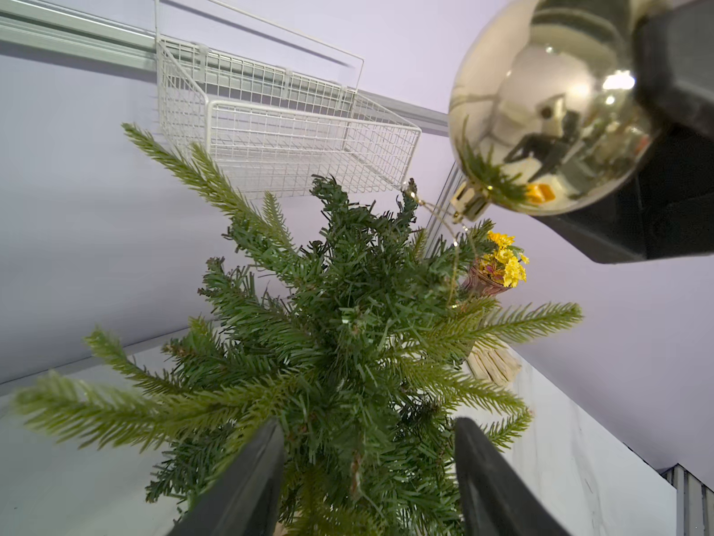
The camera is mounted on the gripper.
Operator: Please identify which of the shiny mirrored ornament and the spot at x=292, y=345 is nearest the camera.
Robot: the shiny mirrored ornament
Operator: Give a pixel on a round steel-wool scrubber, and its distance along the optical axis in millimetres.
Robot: I don't see a round steel-wool scrubber.
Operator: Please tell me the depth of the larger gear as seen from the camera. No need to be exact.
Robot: I don't see the larger gear anywhere in the frame.
